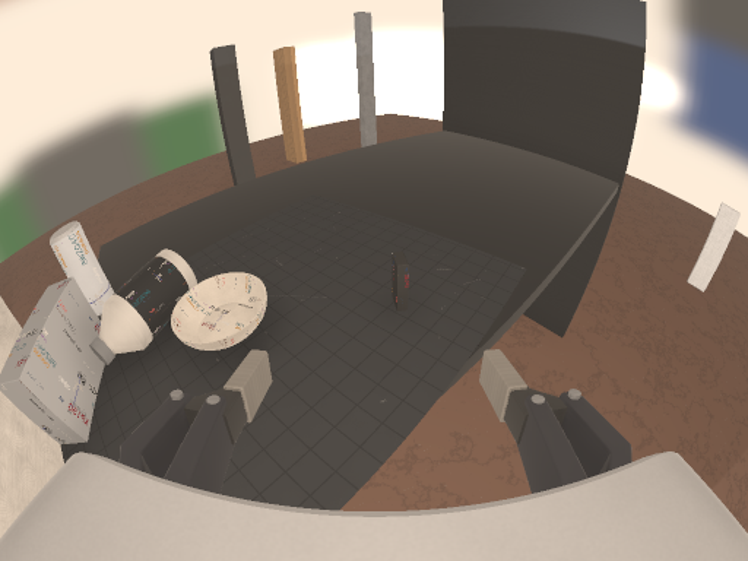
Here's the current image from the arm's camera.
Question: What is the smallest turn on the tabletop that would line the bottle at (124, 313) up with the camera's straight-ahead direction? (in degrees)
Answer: 18 deg

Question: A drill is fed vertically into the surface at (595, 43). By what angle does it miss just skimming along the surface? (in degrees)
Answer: 0 deg

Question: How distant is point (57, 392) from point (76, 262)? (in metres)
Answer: 0.193 metres

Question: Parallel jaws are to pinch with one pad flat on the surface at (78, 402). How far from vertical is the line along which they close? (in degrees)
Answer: 90 deg

